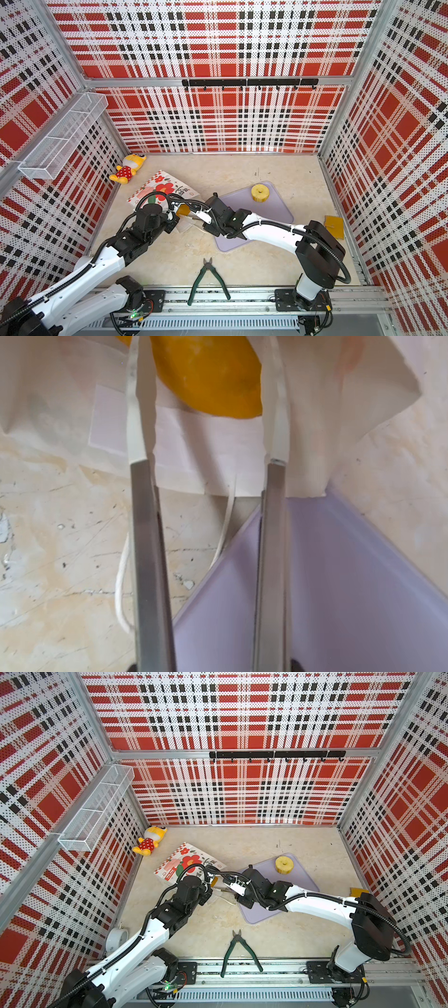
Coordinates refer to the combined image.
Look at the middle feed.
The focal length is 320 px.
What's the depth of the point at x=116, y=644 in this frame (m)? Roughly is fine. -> Depth: 0.19 meters.
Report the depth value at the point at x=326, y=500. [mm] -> 254 millimeters, roughly.
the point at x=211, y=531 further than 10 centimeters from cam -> Yes.
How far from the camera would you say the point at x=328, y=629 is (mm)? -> Somewhere near 232 millimeters.
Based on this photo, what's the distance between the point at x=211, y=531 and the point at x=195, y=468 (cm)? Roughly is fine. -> 4 centimeters
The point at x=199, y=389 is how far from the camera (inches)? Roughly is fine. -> That's 8 inches.
